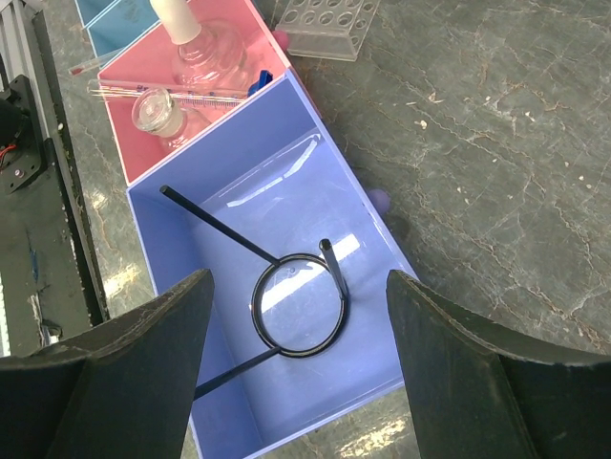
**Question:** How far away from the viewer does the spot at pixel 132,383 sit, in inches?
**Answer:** about 3.2 inches

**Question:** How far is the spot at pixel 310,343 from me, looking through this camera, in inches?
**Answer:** about 11.3 inches

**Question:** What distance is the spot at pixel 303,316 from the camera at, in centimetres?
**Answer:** about 29.5 centimetres

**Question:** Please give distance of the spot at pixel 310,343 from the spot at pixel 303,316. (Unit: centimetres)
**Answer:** about 2.2 centimetres

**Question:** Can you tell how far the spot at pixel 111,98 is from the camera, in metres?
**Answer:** about 0.349 metres

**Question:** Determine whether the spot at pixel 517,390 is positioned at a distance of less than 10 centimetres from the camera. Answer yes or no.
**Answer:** yes

